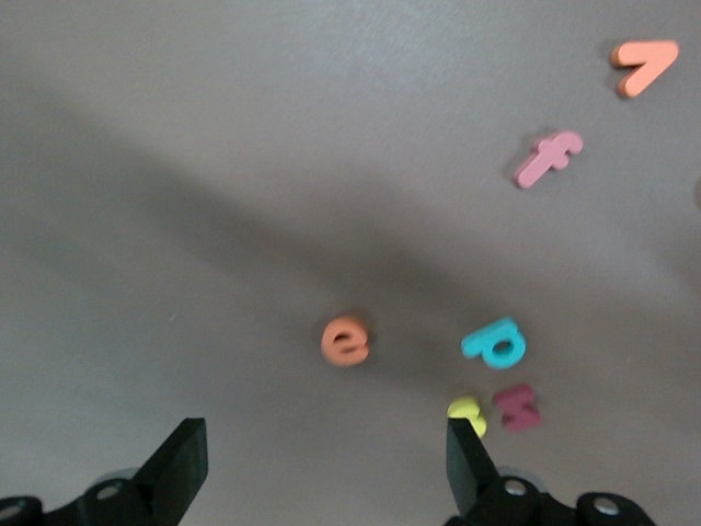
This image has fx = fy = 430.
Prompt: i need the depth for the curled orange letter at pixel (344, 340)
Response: The curled orange letter at pixel (344, 340) lies at roughly 0.234 m from the camera.

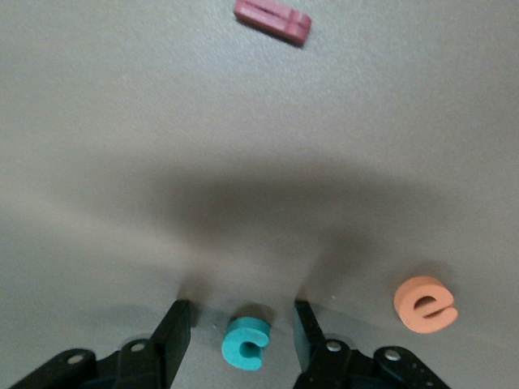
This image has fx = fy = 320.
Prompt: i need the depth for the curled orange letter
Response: The curled orange letter lies at roughly 0.143 m from the camera.

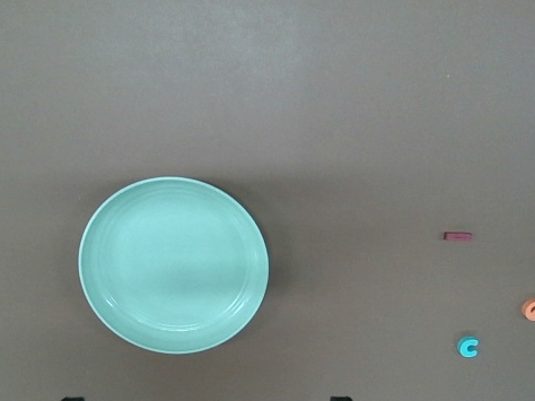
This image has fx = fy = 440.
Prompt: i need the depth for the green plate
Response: The green plate lies at roughly 0.474 m from the camera.

